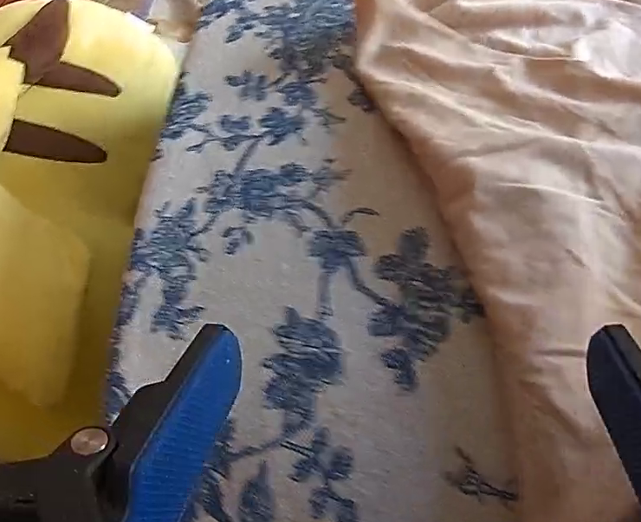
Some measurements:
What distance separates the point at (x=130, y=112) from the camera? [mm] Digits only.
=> 407
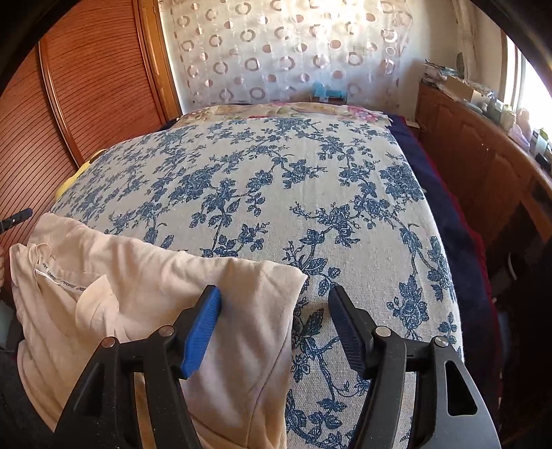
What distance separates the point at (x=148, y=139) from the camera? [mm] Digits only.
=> 397
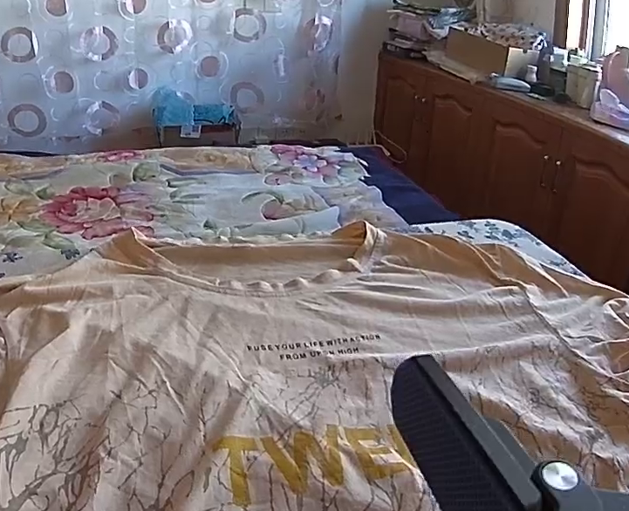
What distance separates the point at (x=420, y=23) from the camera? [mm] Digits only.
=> 2079
